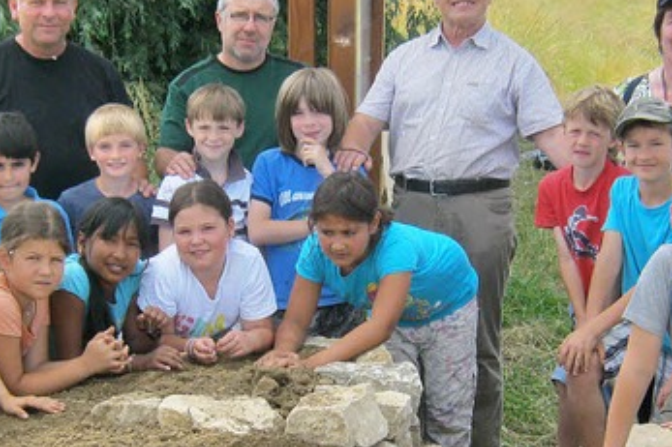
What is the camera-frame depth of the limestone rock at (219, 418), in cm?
383.4
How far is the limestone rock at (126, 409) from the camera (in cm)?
389.3
